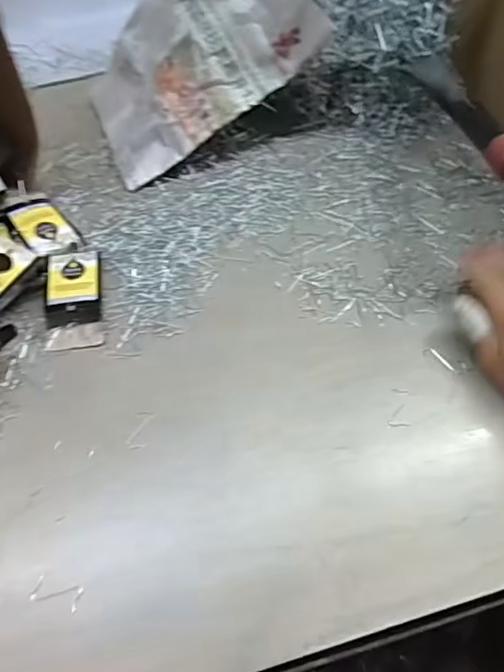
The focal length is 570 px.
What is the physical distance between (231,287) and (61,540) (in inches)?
10.65

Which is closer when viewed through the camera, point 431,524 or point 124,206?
point 431,524

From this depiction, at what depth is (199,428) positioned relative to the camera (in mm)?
469

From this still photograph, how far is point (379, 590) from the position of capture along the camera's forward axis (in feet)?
1.29

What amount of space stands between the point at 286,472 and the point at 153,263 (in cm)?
24.5

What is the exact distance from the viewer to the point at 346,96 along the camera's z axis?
0.67 meters

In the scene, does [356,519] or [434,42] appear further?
[434,42]

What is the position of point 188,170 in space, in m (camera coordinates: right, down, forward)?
(-0.072, -0.183, 0.638)

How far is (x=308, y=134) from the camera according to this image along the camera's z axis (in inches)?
26.52

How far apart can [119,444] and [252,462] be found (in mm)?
108

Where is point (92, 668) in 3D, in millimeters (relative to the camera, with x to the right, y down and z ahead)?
(-107, 225, 368)

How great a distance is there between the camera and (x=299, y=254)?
57.3 cm

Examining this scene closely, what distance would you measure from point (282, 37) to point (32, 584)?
1.820 feet

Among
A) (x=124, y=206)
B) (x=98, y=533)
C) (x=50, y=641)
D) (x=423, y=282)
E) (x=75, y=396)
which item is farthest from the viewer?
(x=124, y=206)

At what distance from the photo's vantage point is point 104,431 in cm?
45.9

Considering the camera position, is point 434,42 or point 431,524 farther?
point 434,42

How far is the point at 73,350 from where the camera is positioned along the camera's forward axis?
50.8 cm

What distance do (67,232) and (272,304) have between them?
21.9 cm

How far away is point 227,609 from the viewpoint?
1.296 feet

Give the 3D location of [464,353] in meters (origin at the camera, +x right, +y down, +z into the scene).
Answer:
(0.175, 0.016, 0.503)

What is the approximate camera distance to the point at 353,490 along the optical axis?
1.437 ft

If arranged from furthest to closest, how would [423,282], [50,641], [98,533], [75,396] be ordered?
[423,282], [75,396], [98,533], [50,641]

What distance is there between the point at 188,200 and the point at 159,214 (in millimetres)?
36
